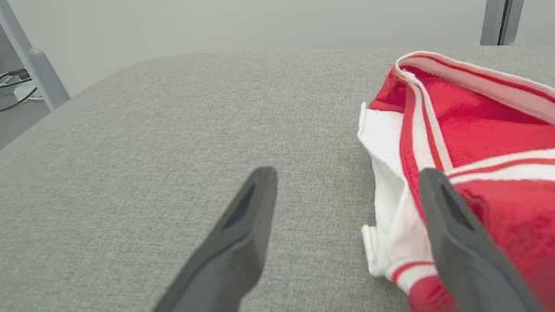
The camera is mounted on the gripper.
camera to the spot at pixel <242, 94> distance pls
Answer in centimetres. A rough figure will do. 35cm.
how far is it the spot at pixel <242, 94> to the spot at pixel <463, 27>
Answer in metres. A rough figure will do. 0.49m.
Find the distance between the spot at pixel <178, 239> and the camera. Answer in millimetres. 223mm.
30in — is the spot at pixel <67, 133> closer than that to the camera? Yes.
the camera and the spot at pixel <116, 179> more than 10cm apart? Yes.
